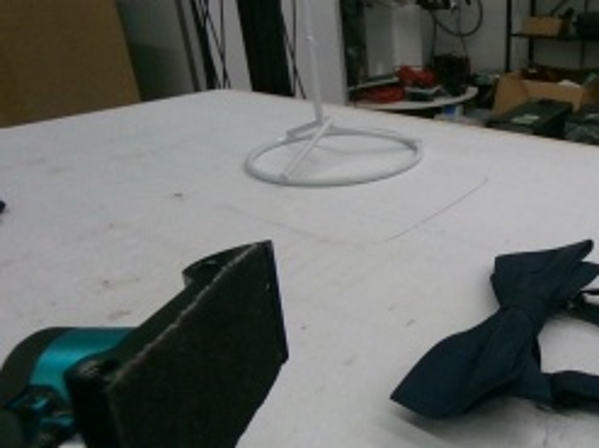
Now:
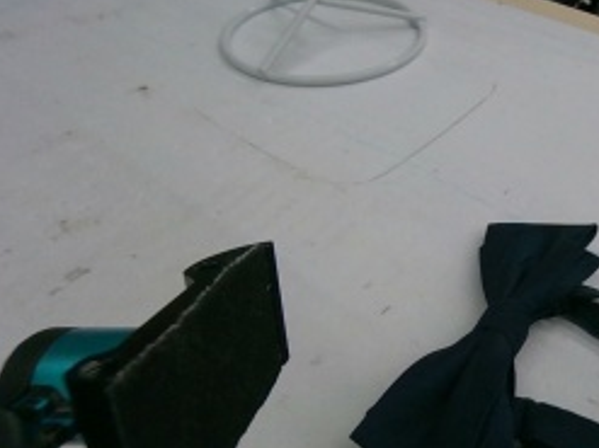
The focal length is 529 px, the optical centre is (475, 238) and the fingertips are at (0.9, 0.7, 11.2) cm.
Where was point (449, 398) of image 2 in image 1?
[477, 361]
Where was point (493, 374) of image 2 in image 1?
[517, 336]
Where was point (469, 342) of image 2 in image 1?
[492, 319]
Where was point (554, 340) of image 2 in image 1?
[569, 333]
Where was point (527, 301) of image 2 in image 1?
[540, 292]
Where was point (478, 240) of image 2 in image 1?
[489, 271]
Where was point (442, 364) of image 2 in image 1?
[467, 340]
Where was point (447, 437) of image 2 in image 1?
[479, 384]
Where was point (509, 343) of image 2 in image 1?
[528, 316]
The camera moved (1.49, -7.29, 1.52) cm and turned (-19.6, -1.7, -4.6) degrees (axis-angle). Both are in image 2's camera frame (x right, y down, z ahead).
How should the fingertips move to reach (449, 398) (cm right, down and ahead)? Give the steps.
Same point in image 1: (477, 361)
Lens distortion: small
Without the rotation = (477, 361) rotated by (19.6, 1.7, 4.6) degrees = (490, 178)
Shift in y = 178 - 398 = -220 px
Pixels from centre = 178 - 238 = -60 px
Depth = (focal length · move down - pixels from centre · move ahead) / shift = (529 · (-7.29) - (-60) · 1.52) / (-220) = (-3856.41 - (-91.2)) / (-220) = -3765.21 / (-220) = 17.1 cm
Right of the camera = (x - centre x) · depth / focal length = (449 - 475) · 17.1 / 529 = -0.8 cm
Down from the camera = (y - centre y) · depth / focal length = (398 - 238) · 17.1 / 529 = 5.2 cm
From the fingertips = (right, down, depth) - fingertips = (-0.8, 5.2, 17.1) - (0.9, 0.7, 11.2) = (-1.7, 4.5, 5.9) cm
Would closing now pinch that exact spot? no
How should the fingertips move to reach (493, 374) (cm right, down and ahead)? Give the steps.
Same point in image 1: (517, 336)
Lens distortion: small
Without the rotation = (517, 336) rotated by (19.6, 1.7, 4.6) degrees = (532, 157)
Shift in y = 157 - 374 = -217 px
Pixels from centre = 157 - 238 = -81 px
Depth = (focal length · move down - pixels from centre · move ahead) / shift = (529 · (-7.29) - (-81) · 1.52) / (-217) = (-3856.41 - (-123.12)) / (-217) = -3733.29 / (-217) = 17.2 cm
Right of the camera = (x - centre x) · depth / focal length = (493 - 475) · 17.2 / 529 = 0.6 cm
Down from the camera = (y - centre y) · depth / focal length = (374 - 238) · 17.2 / 529 = 4.4 cm
From the fingertips = (right, down, depth) - fingertips = (0.6, 4.4, 17.2) - (0.9, 0.7, 11.2) = (-0.3, 3.7, 6.0) cm
Would closing now pinch that exact spot? no
